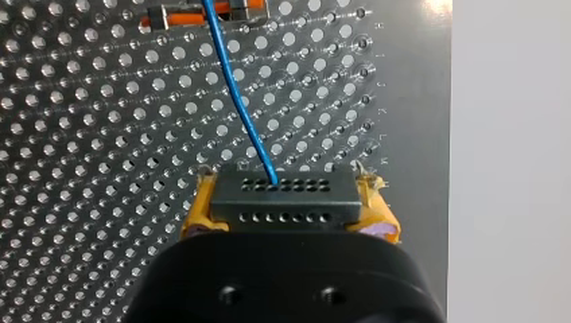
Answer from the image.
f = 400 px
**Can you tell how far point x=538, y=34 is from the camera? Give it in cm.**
Point x=538, y=34 sits about 28.5 centimeters away.

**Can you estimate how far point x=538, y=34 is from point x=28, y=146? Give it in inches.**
The distance is about 15.5 inches.

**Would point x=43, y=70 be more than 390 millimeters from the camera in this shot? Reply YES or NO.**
NO

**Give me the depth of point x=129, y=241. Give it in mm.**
Its depth is about 353 millimeters.

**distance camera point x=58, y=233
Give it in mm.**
That's 353 millimeters.

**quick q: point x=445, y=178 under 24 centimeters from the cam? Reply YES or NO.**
NO

